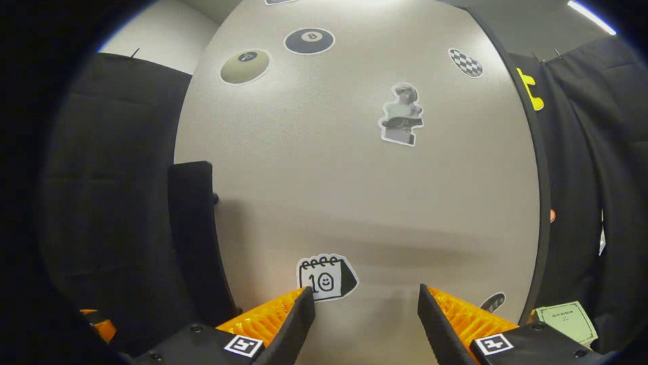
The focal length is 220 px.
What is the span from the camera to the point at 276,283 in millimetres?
143

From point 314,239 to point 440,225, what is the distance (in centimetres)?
10.3

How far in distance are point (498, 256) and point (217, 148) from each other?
284 mm

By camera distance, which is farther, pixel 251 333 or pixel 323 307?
pixel 323 307

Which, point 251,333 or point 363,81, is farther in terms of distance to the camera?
point 363,81

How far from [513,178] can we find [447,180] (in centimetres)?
9.5

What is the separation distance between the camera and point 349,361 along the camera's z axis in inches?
5.04

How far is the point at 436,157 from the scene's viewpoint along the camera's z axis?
0.162m

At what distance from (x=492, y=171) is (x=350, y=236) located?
156 millimetres

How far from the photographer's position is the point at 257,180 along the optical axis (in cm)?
15.2

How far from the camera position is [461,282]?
0.490 feet

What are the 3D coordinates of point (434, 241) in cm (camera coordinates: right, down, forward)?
(9.0, 5.4, 15.3)

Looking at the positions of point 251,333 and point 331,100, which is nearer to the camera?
point 251,333

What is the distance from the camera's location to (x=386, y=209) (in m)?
0.154

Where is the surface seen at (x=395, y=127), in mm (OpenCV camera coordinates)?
(56, -51, 163)

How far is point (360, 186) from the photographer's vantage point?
156mm

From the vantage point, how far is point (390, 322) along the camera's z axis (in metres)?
0.137

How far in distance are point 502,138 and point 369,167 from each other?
6.27 inches

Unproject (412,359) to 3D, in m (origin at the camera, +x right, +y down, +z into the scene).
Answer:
(0.075, 0.197, 0.129)

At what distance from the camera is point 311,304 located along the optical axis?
129 mm

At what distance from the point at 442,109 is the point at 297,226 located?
0.562 ft
